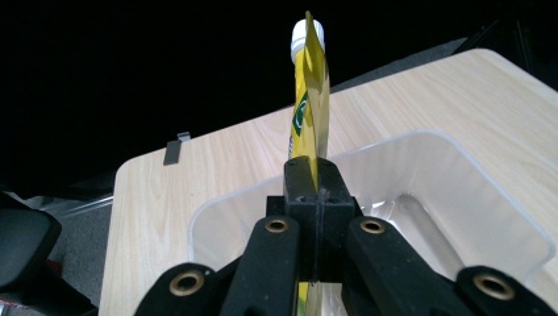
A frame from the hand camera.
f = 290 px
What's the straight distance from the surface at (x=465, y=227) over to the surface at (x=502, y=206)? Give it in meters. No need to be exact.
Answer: Around 0.05 m
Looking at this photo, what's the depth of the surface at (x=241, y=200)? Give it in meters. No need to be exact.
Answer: Around 0.25 m
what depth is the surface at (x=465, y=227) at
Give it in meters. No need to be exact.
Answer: Around 0.26 m
